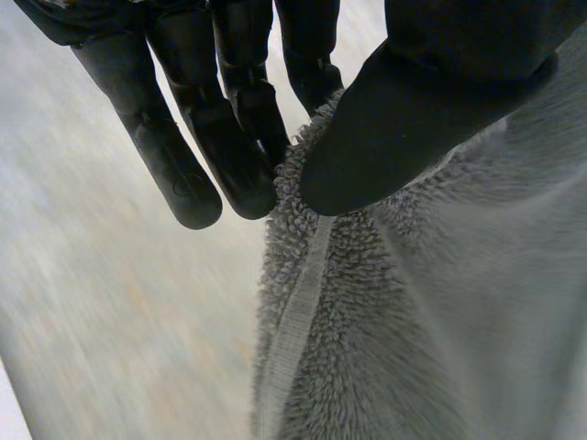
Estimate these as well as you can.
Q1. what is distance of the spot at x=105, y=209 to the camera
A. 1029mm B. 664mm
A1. B.

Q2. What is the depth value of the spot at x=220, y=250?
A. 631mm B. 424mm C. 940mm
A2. A.

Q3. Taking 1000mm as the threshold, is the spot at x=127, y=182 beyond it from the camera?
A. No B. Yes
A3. A.

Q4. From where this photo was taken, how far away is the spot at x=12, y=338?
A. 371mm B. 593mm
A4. B.

